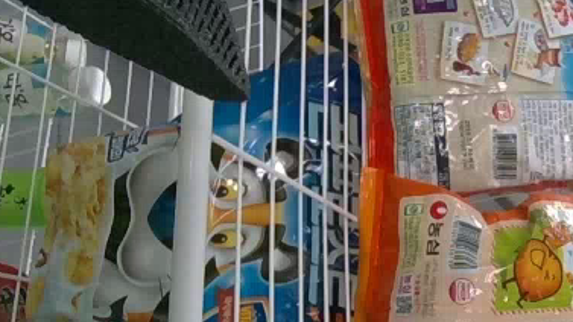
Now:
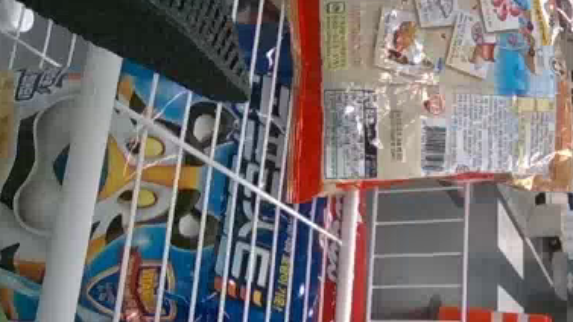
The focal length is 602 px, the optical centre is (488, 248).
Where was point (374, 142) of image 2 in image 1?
[445, 153]
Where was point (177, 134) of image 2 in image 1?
[255, 173]
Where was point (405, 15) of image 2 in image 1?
[467, 28]
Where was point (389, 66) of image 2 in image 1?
[456, 77]
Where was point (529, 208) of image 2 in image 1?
out of view
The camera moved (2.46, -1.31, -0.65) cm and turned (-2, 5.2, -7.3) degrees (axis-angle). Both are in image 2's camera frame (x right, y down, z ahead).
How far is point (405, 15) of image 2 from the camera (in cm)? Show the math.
Match in image 1: (467, 28)
Lens distortion: small
Corrected for the turn = (467, 28) rotated by (2, -5.2, 7.3) degrees = (442, -2)
Shift in x = 442 − 405 = 37 px
Pixels from centre = 442 − 488 = -46 px
Depth = (focal length × move right − pixels from centre × move ahead) ÷ shift = (602 × 2.46 − (-46) × (-0.65)) ÷ 37 = (1480.92 − 29.9) ÷ 37 = 1451.02 ÷ 37 = 39.2 cm
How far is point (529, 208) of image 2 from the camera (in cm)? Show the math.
Match in image 1: out of view, so can't triangulate
Depth by eye ≈ 618.3 cm
